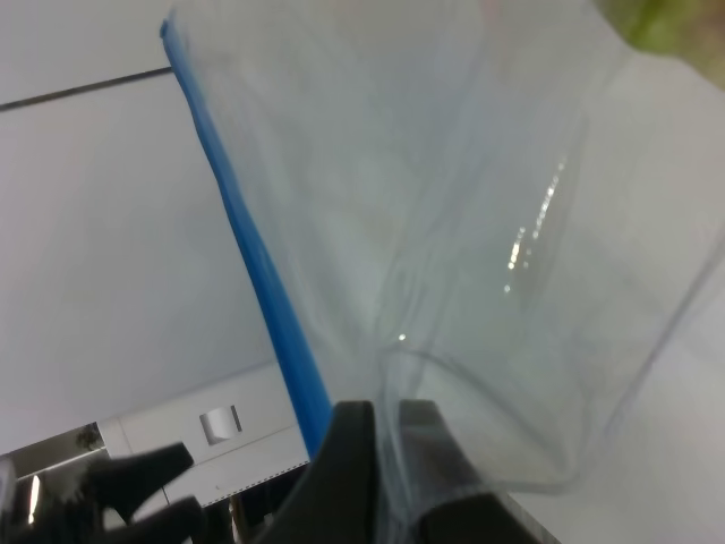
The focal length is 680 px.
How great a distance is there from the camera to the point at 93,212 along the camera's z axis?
0.757m

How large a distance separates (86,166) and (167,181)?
0.083m

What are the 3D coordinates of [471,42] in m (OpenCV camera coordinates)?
(0.060, -0.126, 0.371)

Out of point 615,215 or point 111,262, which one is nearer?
point 615,215

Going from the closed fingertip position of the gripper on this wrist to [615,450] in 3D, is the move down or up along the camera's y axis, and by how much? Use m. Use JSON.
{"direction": "down", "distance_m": 0.055}

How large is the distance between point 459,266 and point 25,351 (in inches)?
24.58

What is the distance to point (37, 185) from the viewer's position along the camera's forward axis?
2.373 ft

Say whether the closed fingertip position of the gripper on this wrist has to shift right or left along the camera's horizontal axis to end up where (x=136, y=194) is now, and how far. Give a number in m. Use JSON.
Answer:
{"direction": "left", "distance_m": 0.253}

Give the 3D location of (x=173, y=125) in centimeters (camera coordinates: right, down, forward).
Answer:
(-20.0, -16.3, 73.9)

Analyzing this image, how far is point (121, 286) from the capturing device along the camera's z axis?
0.810 m

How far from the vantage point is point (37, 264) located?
2.501 ft

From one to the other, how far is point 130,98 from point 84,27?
7.9 centimetres

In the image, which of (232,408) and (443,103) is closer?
(443,103)

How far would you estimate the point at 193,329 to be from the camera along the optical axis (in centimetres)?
86.8

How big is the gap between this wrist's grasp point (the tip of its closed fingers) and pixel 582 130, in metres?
0.241

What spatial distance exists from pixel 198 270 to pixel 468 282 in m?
0.525

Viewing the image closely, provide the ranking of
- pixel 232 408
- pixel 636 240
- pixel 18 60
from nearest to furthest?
pixel 636 240 → pixel 18 60 → pixel 232 408

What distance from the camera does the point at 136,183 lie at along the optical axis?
2.484 feet

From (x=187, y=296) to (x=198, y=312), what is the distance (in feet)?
0.089

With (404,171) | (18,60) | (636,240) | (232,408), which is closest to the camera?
(636,240)

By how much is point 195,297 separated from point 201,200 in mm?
129

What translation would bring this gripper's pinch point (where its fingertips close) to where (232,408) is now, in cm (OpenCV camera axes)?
(-24.0, 21.4, 114.7)

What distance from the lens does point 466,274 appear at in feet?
1.230

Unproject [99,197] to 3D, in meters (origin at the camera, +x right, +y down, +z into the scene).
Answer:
(-0.285, -0.086, 0.752)

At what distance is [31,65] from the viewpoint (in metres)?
0.662

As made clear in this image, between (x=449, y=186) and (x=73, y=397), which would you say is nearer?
(x=449, y=186)

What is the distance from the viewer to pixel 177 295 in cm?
83.8
